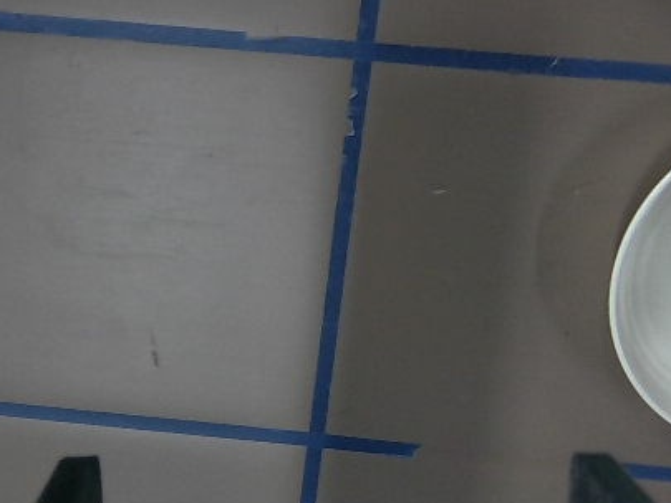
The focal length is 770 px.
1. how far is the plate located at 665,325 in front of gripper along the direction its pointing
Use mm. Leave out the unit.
250
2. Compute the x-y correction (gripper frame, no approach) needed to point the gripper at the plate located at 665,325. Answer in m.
right by 0.201, down by 0.037
